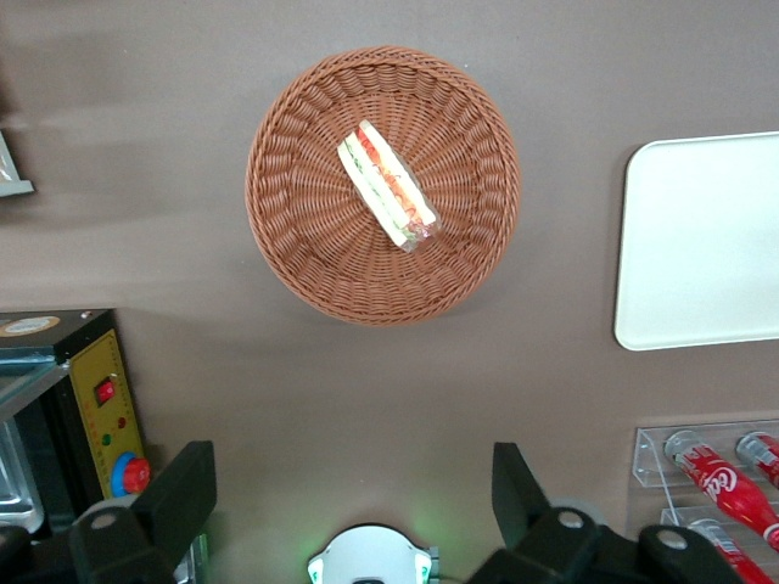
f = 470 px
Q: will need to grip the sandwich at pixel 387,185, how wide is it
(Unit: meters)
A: 0.054 meters
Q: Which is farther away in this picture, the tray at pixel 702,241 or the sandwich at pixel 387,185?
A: the tray
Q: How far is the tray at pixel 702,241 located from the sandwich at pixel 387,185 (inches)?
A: 16.3 inches
